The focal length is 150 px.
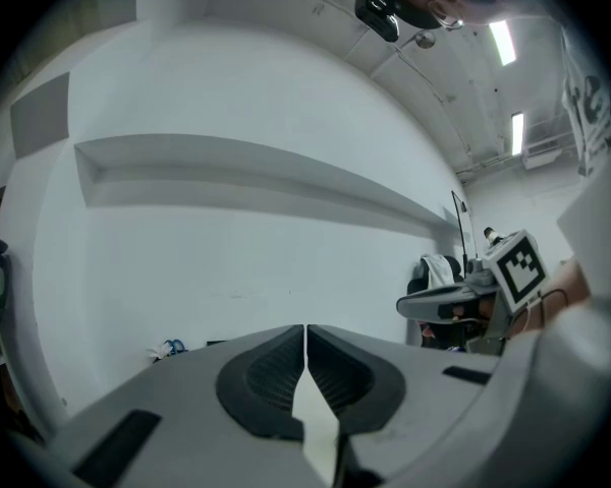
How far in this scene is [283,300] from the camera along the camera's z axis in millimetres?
525

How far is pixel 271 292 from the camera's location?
510 millimetres

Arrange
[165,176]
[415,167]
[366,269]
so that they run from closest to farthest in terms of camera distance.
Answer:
1. [165,176]
2. [366,269]
3. [415,167]

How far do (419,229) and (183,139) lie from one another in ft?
5.178

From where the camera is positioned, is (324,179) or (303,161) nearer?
(303,161)

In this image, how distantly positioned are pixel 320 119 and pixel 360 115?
399 millimetres

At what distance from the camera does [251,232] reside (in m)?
0.512

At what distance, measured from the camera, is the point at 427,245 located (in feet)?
3.975

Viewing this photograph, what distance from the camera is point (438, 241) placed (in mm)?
1411

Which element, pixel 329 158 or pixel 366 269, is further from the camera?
pixel 366 269

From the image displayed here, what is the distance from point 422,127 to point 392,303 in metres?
2.627

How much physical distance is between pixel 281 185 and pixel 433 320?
0.614 m

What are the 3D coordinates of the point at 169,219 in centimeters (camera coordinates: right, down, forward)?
(-43.1, -8.1, 38.9)

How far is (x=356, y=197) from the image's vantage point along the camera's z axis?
0.799 meters

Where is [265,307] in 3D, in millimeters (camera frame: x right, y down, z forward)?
(-137, 218, 491)

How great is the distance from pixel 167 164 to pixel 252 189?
1.071ft

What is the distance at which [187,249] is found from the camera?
0.406 metres

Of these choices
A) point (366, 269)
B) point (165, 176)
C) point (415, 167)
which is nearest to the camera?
point (165, 176)

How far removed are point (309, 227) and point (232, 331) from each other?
476mm

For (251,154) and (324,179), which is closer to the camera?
(251,154)

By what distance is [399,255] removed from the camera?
3.047 ft

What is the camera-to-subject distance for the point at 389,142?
823 millimetres

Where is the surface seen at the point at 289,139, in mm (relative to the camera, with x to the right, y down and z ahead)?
(-50, -344, 448)
